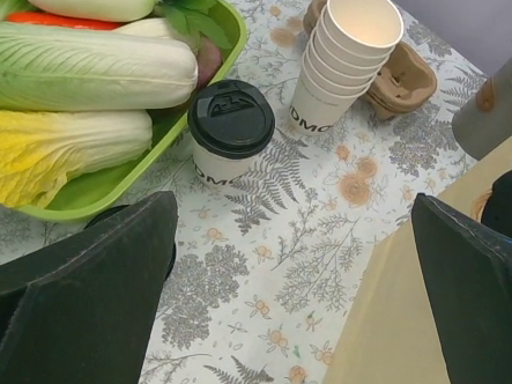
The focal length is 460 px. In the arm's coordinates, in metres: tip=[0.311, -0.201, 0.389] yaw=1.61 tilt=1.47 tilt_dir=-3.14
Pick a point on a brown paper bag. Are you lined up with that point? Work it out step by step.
Brown paper bag: pixel (385, 318)
Spot straight below the gripper: (190, 366)
Offset right in the image ≈ 0.163 m
Offset up in the image ≈ 0.034 m
Image right, in the arm's axes = (cos(yaw), sin(yaw)) = (cos(1.61), sin(1.61)) = (-0.039, 0.999)
Image up, in the arm's axes = (-sin(yaw), cos(yaw)) = (-0.999, -0.039)
Move = offset right × image right + offset up × image up = 0.163 × (-0.039, 0.999) + 0.034 × (-0.999, -0.039) = (-0.040, 0.162) m
New position = tip + move = (0.311, -0.201) + (-0.040, 0.162) = (0.271, -0.039) m
Length of the move = √((-0.040)² + 0.162²) = 0.167 m
Lined up (within 0.02 m)? 0.167 ≥ 0.02, so no
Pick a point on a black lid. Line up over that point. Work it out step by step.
Black lid: pixel (231, 116)
Spot straight below the gripper: (190, 366)
Offset right in the image ≈ 0.001 m
Offset up in the image ≈ 0.216 m
Image right, in the arm's axes = (cos(yaw), sin(yaw)) = (cos(1.61), sin(1.61)) = (-0.039, 0.999)
Image up, in the arm's axes = (-sin(yaw), cos(yaw)) = (-0.999, -0.039)
Move = offset right × image right + offset up × image up = 0.001 × (-0.039, 0.999) + 0.216 × (-0.999, -0.039) = (-0.216, -0.007) m
New position = tip + move = (0.311, -0.201) + (-0.216, -0.007) = (0.095, -0.208) m
Length of the move = √((-0.216)² + (-0.007)²) = 0.216 m
Lined up before the move (within 0.02 m)? 0.216 ≥ 0.02, so no
